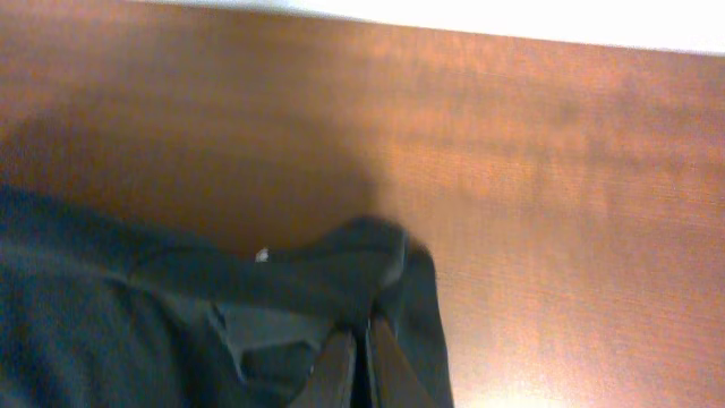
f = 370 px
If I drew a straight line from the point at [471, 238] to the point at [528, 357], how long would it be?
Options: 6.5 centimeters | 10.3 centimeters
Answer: 10.3 centimeters
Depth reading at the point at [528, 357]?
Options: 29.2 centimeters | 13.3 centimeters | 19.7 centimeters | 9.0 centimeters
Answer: 29.2 centimeters
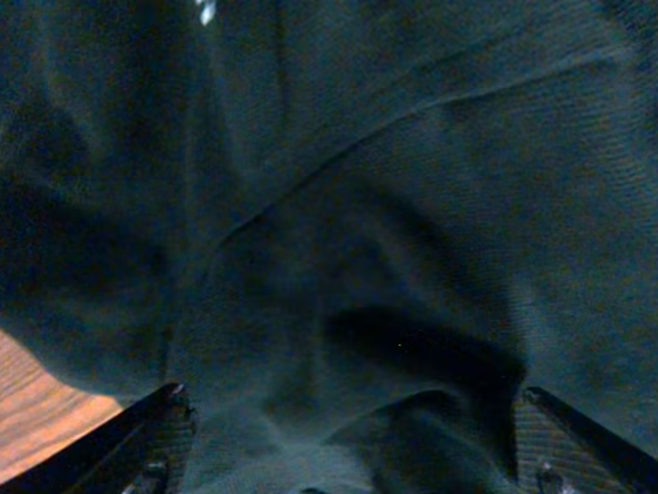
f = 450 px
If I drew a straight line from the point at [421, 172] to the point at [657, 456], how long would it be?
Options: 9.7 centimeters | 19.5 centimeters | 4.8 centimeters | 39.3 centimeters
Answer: 9.7 centimeters
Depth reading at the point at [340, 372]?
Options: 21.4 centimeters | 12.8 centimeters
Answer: 12.8 centimeters
